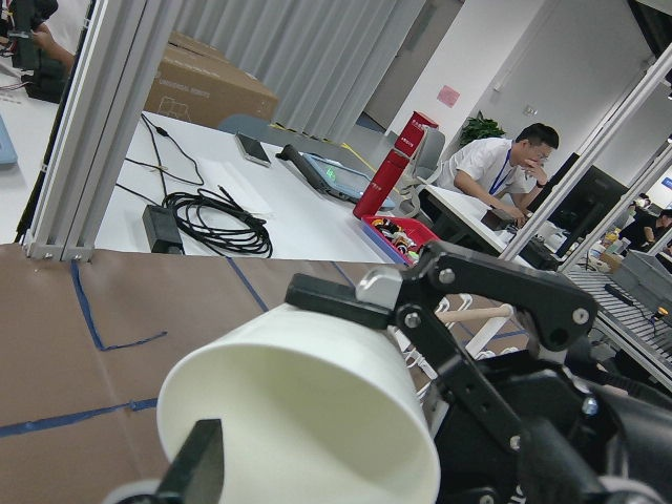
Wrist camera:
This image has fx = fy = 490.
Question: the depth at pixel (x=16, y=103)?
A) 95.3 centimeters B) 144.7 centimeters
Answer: A

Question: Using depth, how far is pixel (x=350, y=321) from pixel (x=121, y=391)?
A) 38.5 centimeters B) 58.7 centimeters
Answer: A

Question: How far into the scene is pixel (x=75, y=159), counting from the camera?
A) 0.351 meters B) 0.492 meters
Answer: B

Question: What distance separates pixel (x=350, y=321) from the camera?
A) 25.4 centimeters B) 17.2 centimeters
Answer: B

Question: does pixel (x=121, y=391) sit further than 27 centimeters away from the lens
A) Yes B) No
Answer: A

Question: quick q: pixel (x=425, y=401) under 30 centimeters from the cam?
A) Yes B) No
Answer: A

